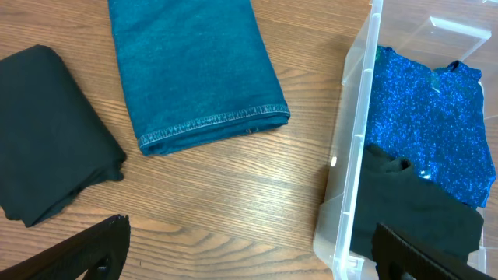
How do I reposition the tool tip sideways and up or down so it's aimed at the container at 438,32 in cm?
27.2 cm right and 5.4 cm up
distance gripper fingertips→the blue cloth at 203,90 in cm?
Approximately 27.7 cm
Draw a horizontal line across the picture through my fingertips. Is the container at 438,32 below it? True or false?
False
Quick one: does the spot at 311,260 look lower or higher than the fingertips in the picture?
Lower
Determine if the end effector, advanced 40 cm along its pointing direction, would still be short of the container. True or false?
False
